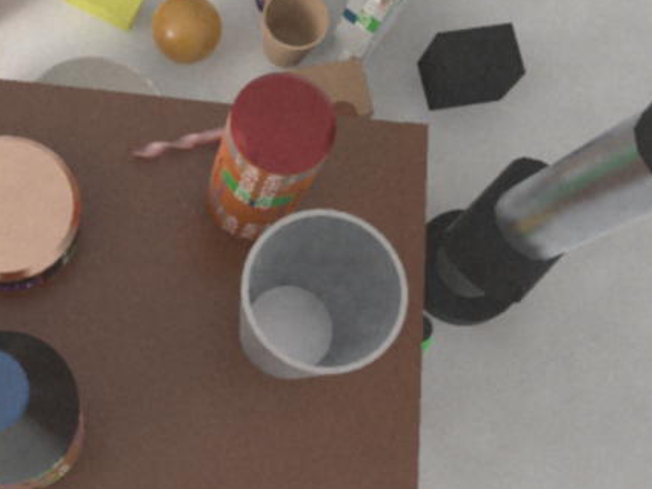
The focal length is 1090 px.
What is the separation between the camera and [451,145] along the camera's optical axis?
1293mm

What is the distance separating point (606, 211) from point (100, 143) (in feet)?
1.38

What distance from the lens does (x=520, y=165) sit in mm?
1079

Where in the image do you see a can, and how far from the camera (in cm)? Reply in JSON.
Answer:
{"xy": [5, 212], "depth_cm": 59.0}

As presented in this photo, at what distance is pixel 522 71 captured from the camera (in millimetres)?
1238

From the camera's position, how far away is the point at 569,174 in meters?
0.90

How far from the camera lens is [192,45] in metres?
1.20

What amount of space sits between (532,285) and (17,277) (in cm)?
59.3

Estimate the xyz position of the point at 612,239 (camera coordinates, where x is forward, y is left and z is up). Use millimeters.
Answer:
(1301, -328, 7)

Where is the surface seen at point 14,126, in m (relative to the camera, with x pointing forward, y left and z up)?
(0.639, 0.187, 0.071)

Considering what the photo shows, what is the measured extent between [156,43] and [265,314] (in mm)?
656

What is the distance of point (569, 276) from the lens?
1280 millimetres

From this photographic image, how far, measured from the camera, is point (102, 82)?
1.21 m

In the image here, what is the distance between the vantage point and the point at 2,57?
1214 millimetres
